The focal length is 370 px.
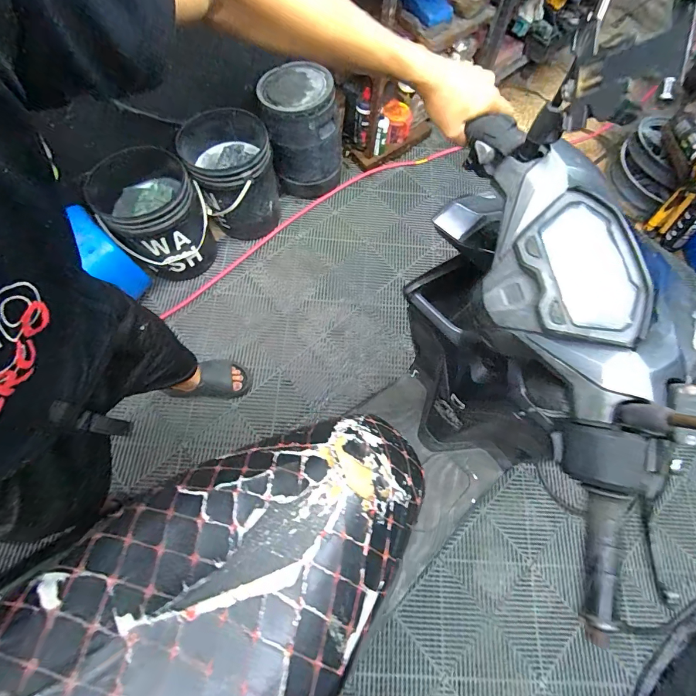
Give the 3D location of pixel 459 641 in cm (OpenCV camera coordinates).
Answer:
(32.6, 84.3, 113.5)

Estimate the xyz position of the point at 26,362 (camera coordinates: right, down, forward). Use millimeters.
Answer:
(-219, 8, 264)

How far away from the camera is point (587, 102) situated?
0.296 meters

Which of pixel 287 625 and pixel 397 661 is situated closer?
pixel 287 625

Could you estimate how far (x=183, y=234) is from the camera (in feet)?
4.104

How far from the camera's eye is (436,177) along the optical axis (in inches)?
63.09

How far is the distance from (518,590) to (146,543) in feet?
3.702

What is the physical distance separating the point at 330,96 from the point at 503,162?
110.4 centimetres

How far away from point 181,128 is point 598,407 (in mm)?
1470

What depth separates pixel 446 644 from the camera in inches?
44.59

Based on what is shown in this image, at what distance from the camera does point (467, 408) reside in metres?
0.807

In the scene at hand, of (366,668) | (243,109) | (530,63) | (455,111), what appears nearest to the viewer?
(455,111)

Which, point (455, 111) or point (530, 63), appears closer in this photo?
point (455, 111)

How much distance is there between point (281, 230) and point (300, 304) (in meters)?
0.341

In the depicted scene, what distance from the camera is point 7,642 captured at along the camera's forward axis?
42.1 centimetres

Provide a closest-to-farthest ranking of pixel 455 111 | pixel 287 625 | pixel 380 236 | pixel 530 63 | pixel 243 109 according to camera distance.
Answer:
1. pixel 455 111
2. pixel 287 625
3. pixel 243 109
4. pixel 380 236
5. pixel 530 63

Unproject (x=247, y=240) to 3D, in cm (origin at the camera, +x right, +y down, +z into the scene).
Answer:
(-41.5, -45.2, 153.5)

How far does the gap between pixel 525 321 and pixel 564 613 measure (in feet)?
3.914

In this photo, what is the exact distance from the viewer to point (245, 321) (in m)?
1.415

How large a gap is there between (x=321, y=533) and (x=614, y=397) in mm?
378

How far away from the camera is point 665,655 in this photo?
1.112 meters

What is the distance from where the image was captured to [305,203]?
156.0 cm

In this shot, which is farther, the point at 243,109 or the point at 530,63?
the point at 530,63
